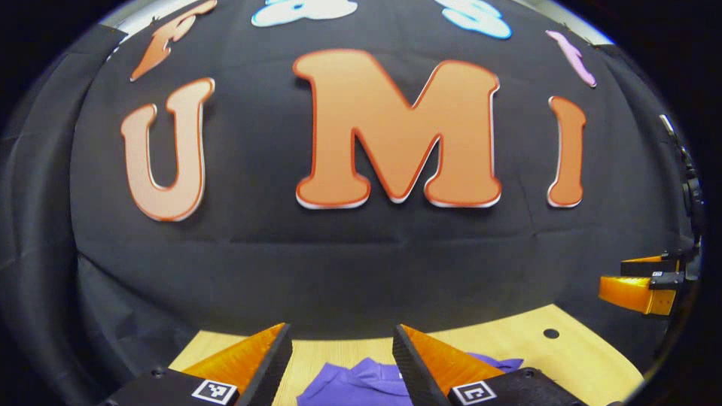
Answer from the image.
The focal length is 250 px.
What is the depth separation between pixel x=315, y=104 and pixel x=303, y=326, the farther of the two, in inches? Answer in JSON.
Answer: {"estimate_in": 4.1}
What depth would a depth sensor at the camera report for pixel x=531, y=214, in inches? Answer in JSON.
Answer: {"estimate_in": 16.8}
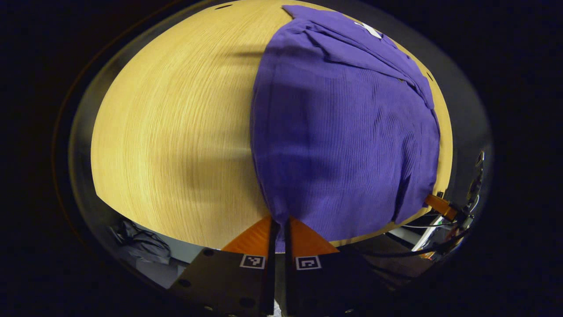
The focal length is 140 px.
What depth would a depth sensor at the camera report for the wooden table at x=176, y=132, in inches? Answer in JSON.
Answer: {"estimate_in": 4.6}
